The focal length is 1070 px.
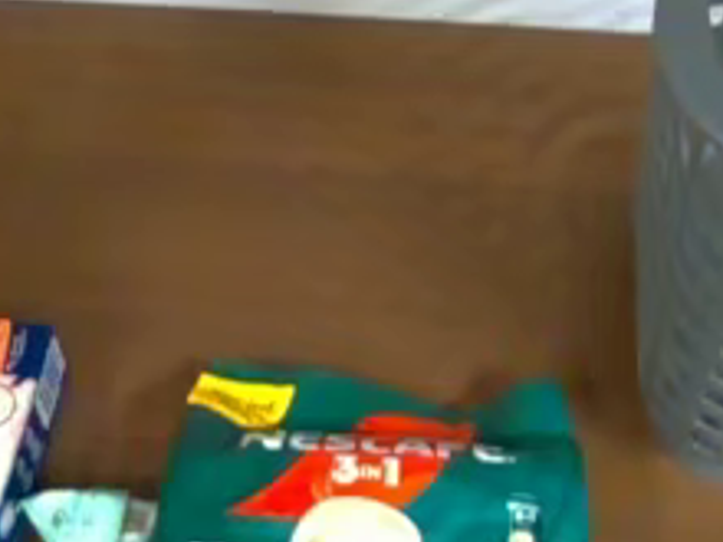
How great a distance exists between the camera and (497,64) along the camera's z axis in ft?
2.477

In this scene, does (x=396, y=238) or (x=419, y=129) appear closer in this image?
(x=396, y=238)

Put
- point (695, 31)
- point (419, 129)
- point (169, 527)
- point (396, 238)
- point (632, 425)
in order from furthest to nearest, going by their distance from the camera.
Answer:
point (419, 129) → point (396, 238) → point (632, 425) → point (169, 527) → point (695, 31)

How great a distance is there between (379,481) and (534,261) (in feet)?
0.702

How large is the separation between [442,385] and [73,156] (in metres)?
0.297

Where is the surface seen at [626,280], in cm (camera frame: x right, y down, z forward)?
(15.4, 0.6, 64.2)

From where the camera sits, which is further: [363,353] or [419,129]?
[419,129]

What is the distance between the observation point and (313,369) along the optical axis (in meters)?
0.580

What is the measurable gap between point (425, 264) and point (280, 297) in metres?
0.090

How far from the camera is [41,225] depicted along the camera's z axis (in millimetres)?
673

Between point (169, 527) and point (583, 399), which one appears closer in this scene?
point (169, 527)

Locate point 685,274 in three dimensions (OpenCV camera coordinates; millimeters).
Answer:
(124, 1, 425)

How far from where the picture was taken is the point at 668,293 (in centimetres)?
45.5

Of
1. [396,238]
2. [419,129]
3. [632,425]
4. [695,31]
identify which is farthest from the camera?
[419,129]

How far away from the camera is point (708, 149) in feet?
1.109

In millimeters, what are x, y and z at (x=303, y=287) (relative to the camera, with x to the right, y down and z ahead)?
(-36, 10, 642)

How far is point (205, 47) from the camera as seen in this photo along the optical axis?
2.534ft

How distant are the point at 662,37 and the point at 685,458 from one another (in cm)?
26.9

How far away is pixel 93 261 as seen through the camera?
2.151 ft

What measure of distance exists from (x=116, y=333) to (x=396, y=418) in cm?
17.9

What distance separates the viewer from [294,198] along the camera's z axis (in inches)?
26.93

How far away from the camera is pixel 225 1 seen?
793mm

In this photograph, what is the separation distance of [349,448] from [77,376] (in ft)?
0.618
